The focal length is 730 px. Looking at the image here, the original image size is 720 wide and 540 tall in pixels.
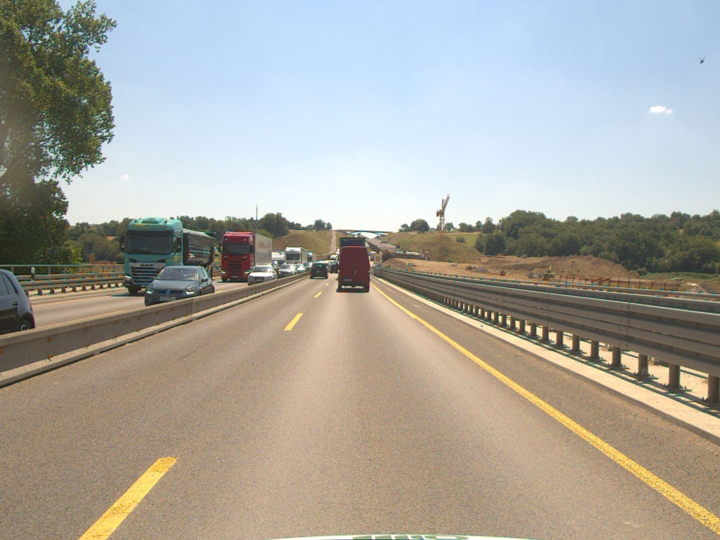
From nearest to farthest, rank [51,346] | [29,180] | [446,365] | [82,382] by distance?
1. [82,382]
2. [51,346]
3. [446,365]
4. [29,180]

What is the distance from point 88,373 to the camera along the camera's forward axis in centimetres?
1029

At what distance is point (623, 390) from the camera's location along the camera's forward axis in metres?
8.95

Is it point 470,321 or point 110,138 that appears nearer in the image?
point 470,321

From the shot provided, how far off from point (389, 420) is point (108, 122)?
57.6 meters

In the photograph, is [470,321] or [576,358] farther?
[470,321]

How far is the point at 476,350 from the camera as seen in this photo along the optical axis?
1373 centimetres

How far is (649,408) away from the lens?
26.5ft

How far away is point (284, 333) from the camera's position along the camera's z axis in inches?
658

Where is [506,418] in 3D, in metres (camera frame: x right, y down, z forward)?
(1.52, 1.47, 7.51)

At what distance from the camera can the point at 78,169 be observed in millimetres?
55476

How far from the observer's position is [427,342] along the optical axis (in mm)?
15159

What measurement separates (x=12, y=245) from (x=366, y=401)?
48070 mm

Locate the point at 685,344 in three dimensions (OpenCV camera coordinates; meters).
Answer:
(3.80, 0.83, 8.43)

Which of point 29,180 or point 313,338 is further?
point 29,180

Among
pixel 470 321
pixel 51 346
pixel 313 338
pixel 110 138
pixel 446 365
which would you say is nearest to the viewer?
pixel 51 346

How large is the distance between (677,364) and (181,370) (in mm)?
6862

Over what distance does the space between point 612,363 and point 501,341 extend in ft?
14.6

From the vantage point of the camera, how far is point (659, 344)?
9279mm

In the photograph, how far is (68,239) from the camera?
2174 inches

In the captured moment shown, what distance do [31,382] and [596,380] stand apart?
7500 mm

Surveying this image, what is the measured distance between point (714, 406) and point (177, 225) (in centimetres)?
3175

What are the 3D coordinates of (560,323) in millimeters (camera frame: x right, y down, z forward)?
(3700, 942, 13357)
